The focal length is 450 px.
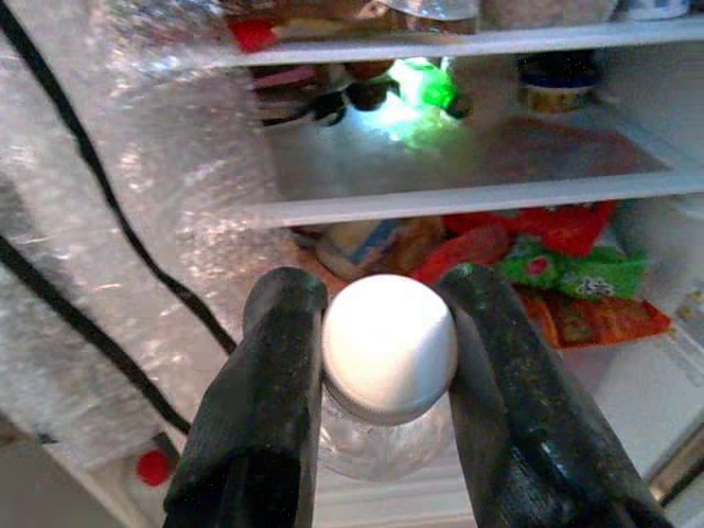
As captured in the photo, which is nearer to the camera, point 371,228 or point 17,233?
point 17,233

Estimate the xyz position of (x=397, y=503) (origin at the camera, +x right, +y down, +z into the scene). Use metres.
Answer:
(0.067, 0.385, 0.709)

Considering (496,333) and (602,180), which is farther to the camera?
(602,180)

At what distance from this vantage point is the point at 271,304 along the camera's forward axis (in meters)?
0.080

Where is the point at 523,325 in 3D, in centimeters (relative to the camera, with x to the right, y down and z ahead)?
(2.8, 1.0, 7.4)

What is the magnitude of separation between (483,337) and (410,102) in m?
0.611

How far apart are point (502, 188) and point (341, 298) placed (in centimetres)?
39.6

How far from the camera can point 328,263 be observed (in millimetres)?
580

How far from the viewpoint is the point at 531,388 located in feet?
0.204

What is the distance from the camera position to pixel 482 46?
336 millimetres

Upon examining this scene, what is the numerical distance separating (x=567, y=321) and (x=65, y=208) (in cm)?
52.9

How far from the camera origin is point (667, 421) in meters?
0.566

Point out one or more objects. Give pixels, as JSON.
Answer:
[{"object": "clear bottle", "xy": [389, 345]}]

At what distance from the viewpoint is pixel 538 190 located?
43.7 cm

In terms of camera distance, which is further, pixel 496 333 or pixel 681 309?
pixel 681 309

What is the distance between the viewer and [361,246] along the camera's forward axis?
56.8 centimetres

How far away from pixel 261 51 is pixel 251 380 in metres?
0.299

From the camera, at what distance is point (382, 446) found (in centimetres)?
10.4
